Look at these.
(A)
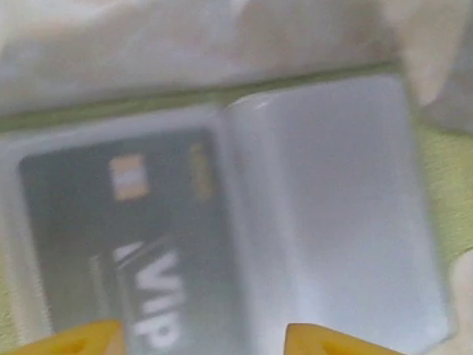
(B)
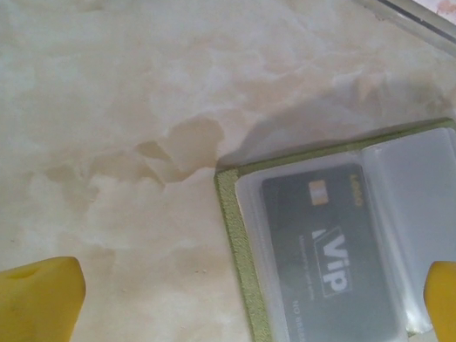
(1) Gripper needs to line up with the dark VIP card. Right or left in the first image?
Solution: left
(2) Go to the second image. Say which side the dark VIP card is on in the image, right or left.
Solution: right
